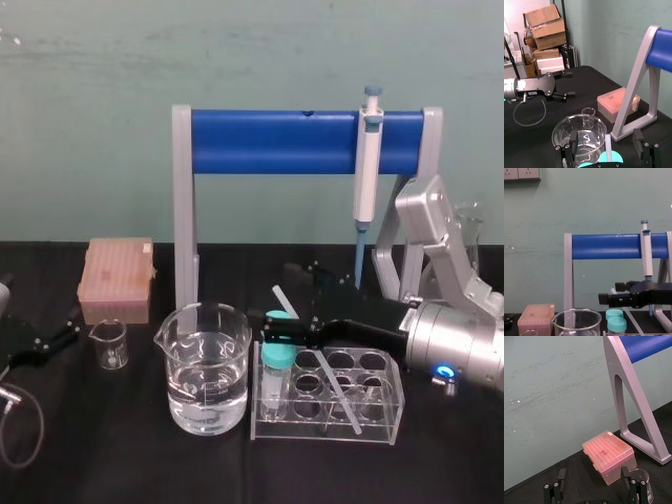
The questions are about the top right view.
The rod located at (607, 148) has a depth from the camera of 6.3 inches.
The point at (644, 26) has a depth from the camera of 28.6 inches.
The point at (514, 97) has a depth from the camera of 14.3 inches.
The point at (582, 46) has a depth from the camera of 61.1 inches.
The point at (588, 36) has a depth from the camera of 53.5 inches.
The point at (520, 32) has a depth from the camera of 91.3 inches.
